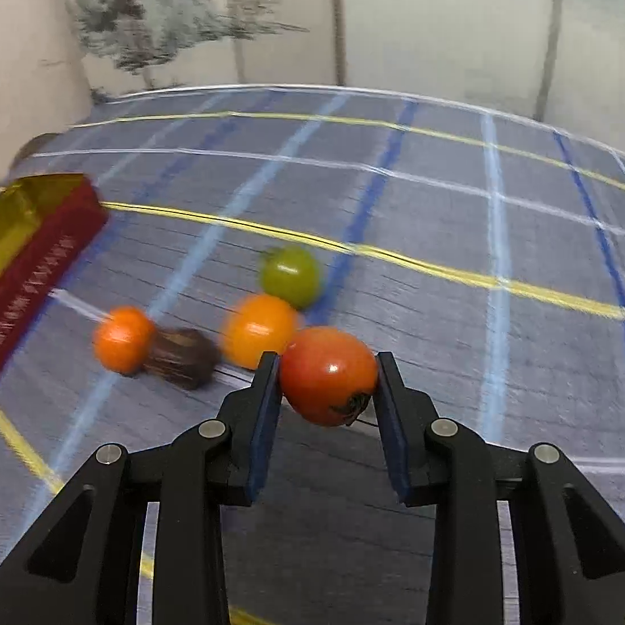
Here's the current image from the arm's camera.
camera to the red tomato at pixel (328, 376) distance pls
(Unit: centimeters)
9.9 centimeters from the camera.
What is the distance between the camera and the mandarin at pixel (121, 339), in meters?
That's 0.158 meters.
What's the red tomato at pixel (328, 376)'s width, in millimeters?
31 millimeters wide.
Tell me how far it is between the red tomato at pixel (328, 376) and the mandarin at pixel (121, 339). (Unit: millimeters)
It comes to 123 millimeters.
